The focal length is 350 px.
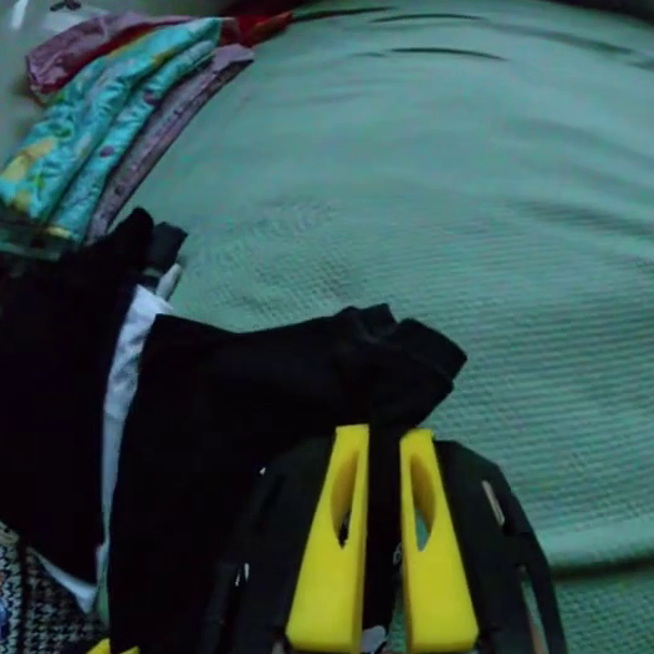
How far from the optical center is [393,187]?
326 millimetres

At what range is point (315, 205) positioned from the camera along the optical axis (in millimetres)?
349

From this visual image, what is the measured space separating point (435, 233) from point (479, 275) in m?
0.055

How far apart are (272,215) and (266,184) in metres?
0.062

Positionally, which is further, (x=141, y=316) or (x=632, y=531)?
(x=141, y=316)

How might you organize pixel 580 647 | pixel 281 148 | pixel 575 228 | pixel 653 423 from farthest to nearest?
pixel 281 148, pixel 575 228, pixel 653 423, pixel 580 647

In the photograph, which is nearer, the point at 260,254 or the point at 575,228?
the point at 575,228

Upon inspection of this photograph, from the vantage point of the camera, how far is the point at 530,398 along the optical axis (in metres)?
0.204

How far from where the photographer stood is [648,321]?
0.193 metres

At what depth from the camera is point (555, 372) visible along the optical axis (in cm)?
20.5

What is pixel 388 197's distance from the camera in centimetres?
32.2

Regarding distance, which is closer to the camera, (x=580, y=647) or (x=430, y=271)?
(x=580, y=647)

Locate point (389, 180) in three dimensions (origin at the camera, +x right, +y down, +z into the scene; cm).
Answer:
(5.5, -14.4, 33.2)

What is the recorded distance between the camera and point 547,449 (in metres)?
0.185

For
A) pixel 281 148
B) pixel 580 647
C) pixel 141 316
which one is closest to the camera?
pixel 580 647

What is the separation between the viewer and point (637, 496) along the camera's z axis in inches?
5.75

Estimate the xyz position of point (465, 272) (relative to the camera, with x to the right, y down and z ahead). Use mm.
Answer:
(104, -46, 260)

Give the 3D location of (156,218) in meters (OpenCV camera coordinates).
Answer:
(-0.245, -0.167, 0.483)

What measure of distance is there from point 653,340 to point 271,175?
16.19 inches

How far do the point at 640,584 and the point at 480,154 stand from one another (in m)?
0.392

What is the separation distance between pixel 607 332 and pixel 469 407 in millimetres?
121

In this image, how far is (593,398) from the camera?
189mm

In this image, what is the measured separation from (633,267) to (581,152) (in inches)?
5.93
